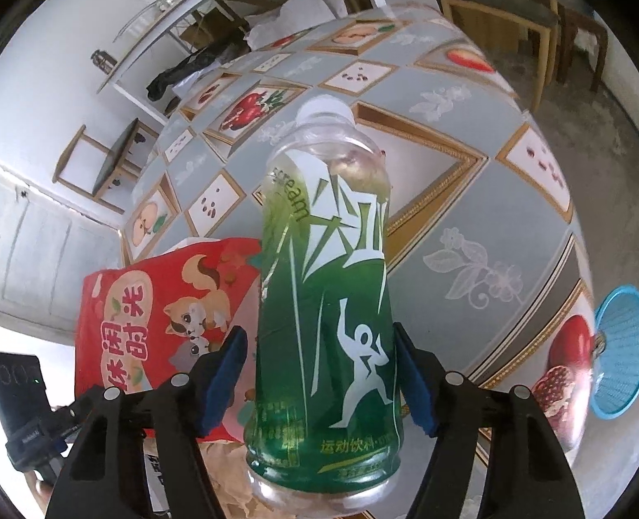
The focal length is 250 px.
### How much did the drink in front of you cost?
Can't tell from the photo.

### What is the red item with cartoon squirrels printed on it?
It looks like a snack packet.

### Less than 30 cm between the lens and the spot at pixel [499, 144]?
yes

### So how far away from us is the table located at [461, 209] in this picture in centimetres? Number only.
13.5

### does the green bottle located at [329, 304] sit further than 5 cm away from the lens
yes

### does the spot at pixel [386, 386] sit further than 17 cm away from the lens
no

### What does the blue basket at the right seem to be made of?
Plastic, it seems.

